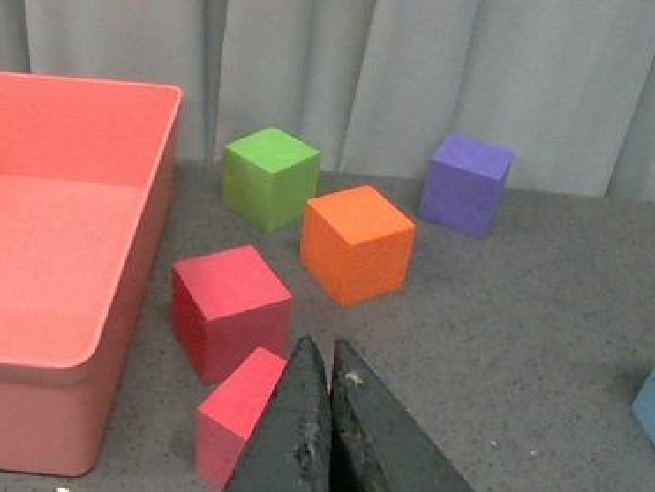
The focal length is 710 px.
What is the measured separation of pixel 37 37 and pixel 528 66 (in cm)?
45.2

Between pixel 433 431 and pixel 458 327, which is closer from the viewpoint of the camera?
pixel 433 431

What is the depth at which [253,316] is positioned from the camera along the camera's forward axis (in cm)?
43.6

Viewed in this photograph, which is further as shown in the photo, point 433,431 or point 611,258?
point 611,258

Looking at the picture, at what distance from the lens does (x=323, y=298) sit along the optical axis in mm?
545

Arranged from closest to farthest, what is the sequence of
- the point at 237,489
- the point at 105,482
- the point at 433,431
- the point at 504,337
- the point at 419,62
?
the point at 237,489 → the point at 105,482 → the point at 433,431 → the point at 504,337 → the point at 419,62

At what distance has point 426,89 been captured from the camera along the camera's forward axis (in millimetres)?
659

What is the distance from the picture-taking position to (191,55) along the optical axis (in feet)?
2.095

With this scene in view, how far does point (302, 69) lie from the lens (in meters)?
0.656

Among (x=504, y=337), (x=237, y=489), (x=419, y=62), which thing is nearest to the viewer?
(x=237, y=489)

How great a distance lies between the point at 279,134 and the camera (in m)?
0.633

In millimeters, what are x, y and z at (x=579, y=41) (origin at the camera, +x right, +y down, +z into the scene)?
(217, -177, 632)

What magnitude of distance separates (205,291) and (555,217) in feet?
1.270

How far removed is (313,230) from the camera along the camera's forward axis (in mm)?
544

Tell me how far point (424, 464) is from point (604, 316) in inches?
21.20

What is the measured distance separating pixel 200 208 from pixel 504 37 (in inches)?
12.27

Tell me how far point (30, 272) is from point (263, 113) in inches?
10.47

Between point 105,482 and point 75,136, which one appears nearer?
point 105,482

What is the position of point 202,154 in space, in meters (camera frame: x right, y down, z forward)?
(-0.127, -0.092, 0.700)

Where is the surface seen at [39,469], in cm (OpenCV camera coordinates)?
(-15.9, 12.5, 37.6)

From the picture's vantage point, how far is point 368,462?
7.6 centimetres

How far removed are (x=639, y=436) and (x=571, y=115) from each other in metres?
0.316

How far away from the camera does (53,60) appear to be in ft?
2.115
